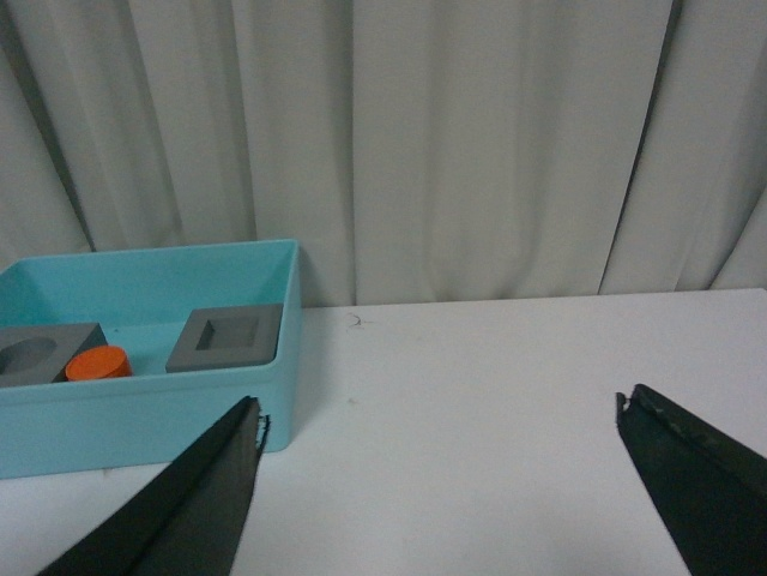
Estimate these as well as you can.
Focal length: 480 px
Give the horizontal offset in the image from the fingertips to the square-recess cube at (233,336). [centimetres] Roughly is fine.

15 centimetres to the left

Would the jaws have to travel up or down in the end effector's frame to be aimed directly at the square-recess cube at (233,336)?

down

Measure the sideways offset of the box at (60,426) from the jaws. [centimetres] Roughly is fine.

26 centimetres to the left

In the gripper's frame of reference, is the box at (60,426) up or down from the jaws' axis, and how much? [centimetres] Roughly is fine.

21 centimetres down

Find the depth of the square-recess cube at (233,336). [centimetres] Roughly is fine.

45 centimetres

